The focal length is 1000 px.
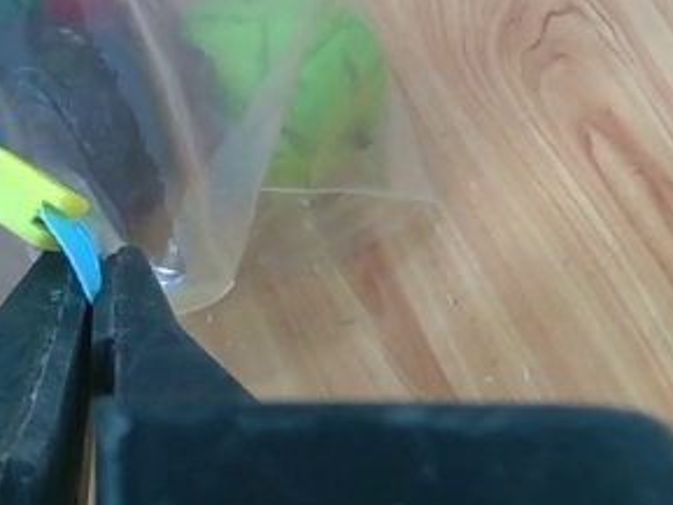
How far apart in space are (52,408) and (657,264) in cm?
30.2

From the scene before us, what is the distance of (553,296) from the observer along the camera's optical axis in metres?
0.35

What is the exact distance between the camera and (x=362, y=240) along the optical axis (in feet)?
1.16

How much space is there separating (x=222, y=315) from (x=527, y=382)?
101 mm

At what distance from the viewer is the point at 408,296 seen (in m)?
0.35

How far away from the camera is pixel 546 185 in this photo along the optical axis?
36.1cm

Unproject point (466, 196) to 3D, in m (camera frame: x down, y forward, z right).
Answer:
(-0.020, 0.358, 0.043)

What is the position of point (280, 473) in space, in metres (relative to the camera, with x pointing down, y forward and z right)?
(0.007, 0.035, -0.002)

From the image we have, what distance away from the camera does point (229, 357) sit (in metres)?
0.34

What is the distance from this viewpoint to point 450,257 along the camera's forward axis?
0.35 m

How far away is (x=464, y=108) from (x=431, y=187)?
32 millimetres

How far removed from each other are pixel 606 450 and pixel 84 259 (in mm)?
92

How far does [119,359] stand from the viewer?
9.6 centimetres

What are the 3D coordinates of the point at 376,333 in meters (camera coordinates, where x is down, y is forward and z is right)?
(0.026, 0.347, 0.011)

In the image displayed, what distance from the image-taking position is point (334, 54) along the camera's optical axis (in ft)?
1.14

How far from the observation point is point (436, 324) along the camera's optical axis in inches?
13.73
